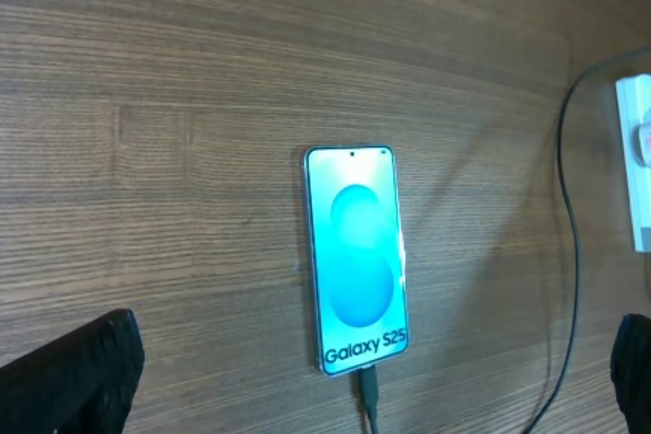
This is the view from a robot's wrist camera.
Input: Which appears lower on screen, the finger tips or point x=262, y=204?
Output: The finger tips.
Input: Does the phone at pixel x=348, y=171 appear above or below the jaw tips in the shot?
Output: Above.
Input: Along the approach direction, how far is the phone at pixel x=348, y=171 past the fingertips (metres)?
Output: Approx. 0.219 m.
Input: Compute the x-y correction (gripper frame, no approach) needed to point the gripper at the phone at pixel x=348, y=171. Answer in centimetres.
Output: Left 2.4 cm, down 7.5 cm.
